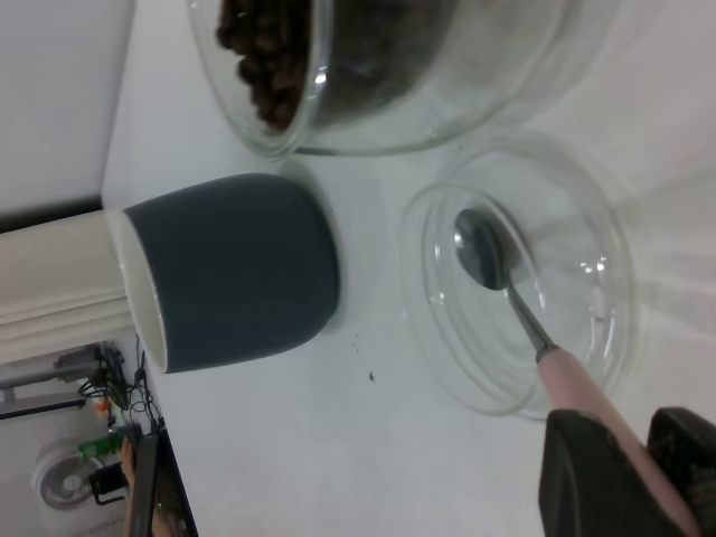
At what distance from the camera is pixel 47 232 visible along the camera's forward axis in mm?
932

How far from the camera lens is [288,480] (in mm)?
499

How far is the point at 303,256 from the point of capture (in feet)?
1.07

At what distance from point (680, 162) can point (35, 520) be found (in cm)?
311.6

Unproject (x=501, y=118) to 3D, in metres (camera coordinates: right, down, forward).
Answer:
(0.046, -0.049, 0.210)

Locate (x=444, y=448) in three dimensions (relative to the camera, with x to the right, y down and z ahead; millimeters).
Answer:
(39, 73, 290)

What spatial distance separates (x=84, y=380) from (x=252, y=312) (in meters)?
1.96

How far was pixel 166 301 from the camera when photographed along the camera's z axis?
0.29m

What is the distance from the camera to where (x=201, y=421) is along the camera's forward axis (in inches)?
28.48

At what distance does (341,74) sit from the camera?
15.2cm

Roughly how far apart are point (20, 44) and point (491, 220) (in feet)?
1.69

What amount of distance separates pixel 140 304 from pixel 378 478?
0.15 metres

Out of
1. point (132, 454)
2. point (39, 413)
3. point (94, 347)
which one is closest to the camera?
point (39, 413)

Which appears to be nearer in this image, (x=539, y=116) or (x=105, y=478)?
(x=539, y=116)

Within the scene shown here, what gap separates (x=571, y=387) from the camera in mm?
134

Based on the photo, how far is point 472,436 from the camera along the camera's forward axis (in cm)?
26.8

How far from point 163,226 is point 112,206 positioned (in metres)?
0.63

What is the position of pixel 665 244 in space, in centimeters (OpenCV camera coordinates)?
(7.8, -0.8, 17.1)

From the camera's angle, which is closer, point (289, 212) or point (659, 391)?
point (659, 391)

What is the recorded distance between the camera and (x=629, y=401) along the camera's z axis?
19.3 centimetres

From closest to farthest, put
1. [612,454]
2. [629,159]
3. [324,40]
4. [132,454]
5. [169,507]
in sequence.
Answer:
1. [612,454]
2. [324,40]
3. [629,159]
4. [169,507]
5. [132,454]

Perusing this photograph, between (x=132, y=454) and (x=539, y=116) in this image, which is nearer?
(x=539, y=116)

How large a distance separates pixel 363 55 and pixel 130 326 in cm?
90.1
